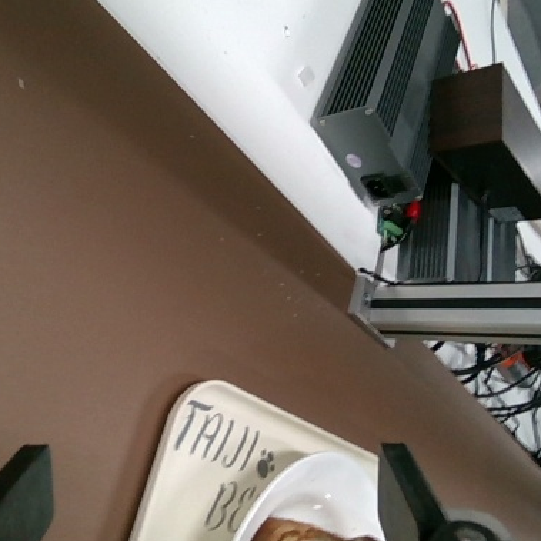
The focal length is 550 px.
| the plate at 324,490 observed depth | 42.0 centimeters. |
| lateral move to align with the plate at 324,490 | 6.6 centimeters right. |
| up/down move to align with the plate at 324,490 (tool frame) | 14.6 centimeters down. |
